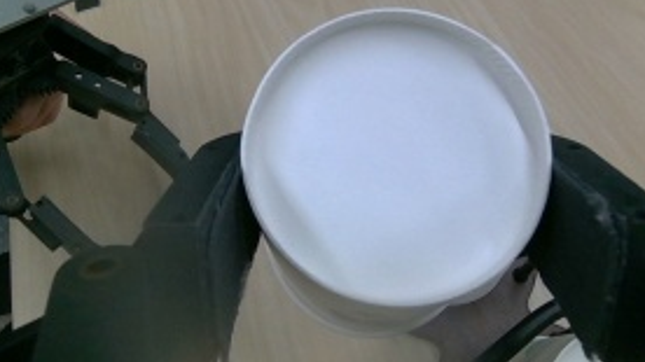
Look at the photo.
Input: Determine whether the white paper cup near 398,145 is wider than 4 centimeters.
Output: yes
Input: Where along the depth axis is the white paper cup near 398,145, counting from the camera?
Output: 8.7 centimeters or so.
